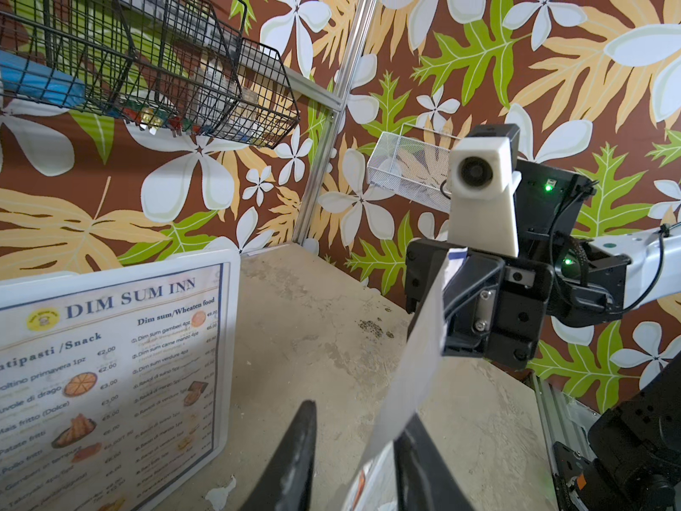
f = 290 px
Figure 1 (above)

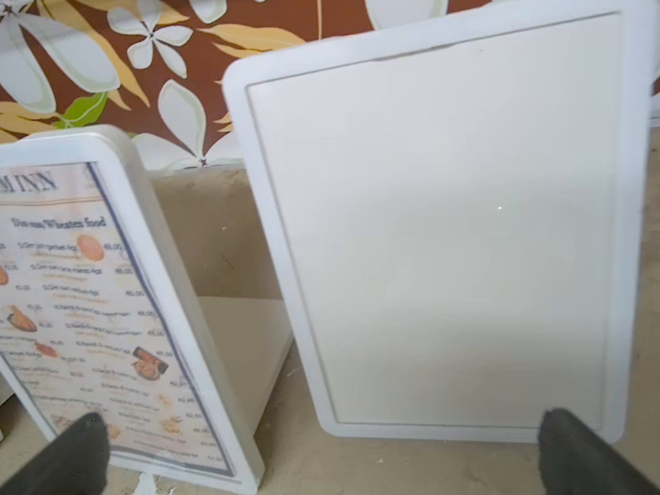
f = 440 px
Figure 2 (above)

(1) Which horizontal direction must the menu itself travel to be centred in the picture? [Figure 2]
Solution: right
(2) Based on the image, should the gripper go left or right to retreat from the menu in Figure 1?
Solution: right
